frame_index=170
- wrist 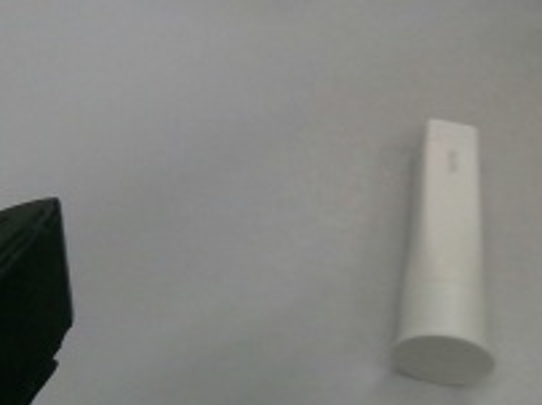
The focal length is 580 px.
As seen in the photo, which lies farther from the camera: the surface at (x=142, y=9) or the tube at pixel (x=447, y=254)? the surface at (x=142, y=9)
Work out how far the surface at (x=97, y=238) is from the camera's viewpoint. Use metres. 0.190 m
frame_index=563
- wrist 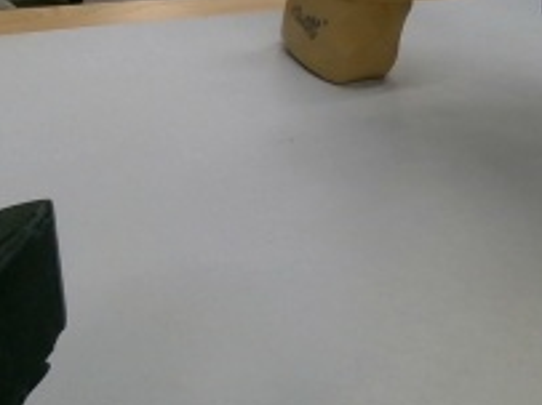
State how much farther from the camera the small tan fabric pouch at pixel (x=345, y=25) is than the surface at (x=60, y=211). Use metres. 0.107 m
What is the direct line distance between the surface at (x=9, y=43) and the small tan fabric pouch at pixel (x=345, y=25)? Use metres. 0.216 m
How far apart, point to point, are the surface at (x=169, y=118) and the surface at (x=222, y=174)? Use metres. 0.058 m
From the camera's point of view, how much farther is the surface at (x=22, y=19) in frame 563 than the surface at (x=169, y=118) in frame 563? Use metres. 0.122 m
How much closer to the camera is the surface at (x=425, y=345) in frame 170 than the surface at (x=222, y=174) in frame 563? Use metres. 0.134 m
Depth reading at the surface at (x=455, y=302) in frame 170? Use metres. 0.159 m
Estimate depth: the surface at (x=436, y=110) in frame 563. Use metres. 0.374 m
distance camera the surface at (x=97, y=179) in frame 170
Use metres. 0.205 m
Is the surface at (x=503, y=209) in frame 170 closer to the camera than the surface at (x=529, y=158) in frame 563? yes
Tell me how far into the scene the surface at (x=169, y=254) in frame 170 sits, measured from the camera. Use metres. 0.188 m
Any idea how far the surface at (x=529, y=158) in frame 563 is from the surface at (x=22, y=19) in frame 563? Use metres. 0.382 m
